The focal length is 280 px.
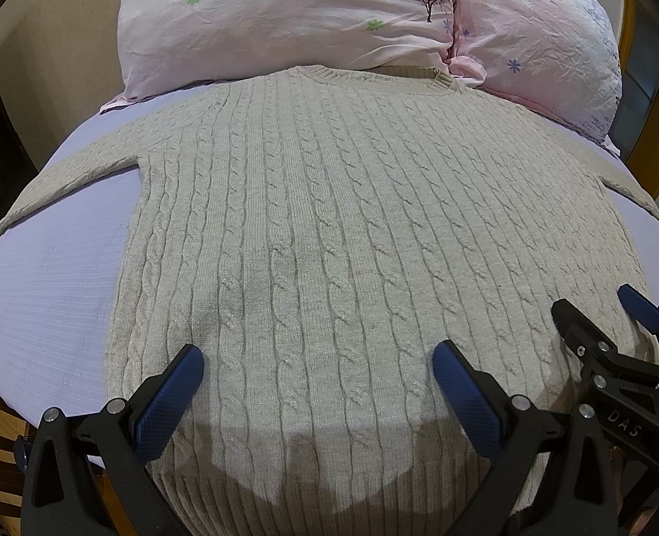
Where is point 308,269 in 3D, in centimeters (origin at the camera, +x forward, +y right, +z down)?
(13.4, -1.0, 0.1)

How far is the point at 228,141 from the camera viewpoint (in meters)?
0.200

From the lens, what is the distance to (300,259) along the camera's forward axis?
0.450ft

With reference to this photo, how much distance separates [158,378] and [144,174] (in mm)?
171

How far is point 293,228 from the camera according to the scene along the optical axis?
0.149 m

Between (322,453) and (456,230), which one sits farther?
(456,230)

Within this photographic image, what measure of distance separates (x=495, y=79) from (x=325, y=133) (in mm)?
351

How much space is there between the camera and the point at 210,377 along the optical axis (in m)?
0.103

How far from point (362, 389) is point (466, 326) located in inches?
2.30

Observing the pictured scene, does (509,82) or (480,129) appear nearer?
(480,129)

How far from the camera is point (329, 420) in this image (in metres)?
0.096

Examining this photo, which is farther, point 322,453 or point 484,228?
point 484,228

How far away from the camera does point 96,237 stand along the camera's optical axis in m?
0.148

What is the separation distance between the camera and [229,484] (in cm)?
7.8

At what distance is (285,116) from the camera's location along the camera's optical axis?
0.227m

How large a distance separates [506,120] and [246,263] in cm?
36.1

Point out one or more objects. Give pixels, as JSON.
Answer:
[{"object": "beige cable-knit sweater", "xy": [319, 227]}, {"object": "lavender bed sheet", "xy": [51, 281]}]

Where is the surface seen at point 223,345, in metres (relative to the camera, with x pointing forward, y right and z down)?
(0.111, -0.046, 0.034)
